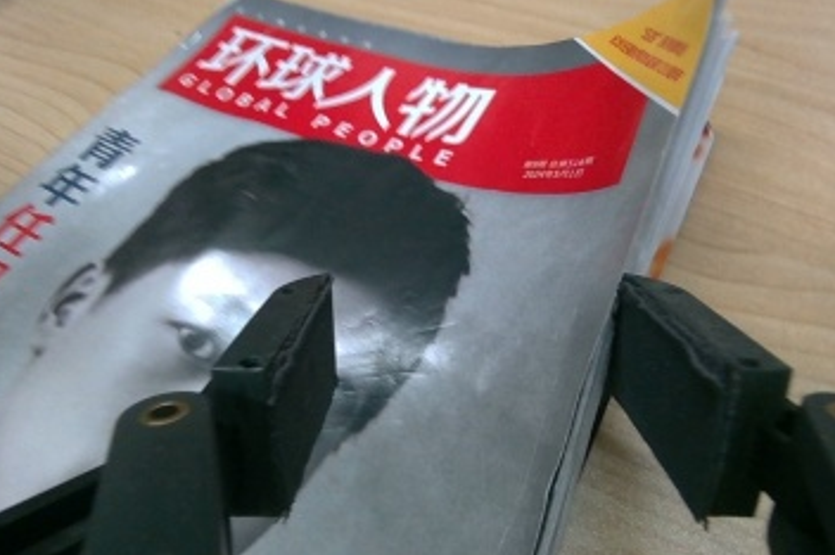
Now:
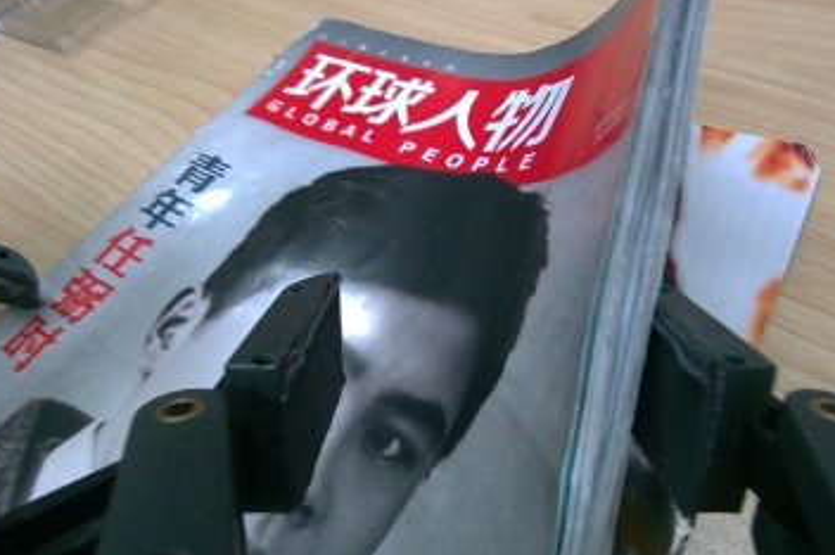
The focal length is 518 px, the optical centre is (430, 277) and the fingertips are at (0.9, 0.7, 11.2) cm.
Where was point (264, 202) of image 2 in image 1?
[172, 177]
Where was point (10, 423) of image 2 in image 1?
out of view
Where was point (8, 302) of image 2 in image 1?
out of view
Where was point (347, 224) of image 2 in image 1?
[257, 197]
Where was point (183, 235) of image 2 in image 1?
[86, 212]
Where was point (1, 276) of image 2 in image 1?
out of view
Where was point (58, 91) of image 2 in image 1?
out of view
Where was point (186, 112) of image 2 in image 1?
[84, 91]
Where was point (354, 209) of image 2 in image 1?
[265, 183]
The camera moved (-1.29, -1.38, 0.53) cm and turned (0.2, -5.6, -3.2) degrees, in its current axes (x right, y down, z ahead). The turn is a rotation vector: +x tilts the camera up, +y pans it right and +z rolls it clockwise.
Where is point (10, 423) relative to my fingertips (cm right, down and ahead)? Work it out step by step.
Same point in image 1: out of view, so can't triangulate
Depth by eye ≈ 14.8 cm
Right of the camera ≈ -12.2 cm
Down from the camera ≈ 4.2 cm
Offset = (right, down, depth) - fingertips = (-12.2, 4.2, 14.8) - (0.9, 0.7, 11.2) = (-13.1, 3.5, 3.6) cm
Between the fingers? no
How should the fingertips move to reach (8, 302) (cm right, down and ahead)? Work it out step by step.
Same point in image 1: out of view, so can't triangulate
Depth by eye ≈ 16.5 cm
Right of the camera ≈ -13.6 cm
Down from the camera ≈ 0.8 cm
Offset = (right, down, depth) - fingertips = (-13.6, 0.8, 16.5) - (0.9, 0.7, 11.2) = (-14.5, 0.1, 5.3) cm
Between the fingers? no
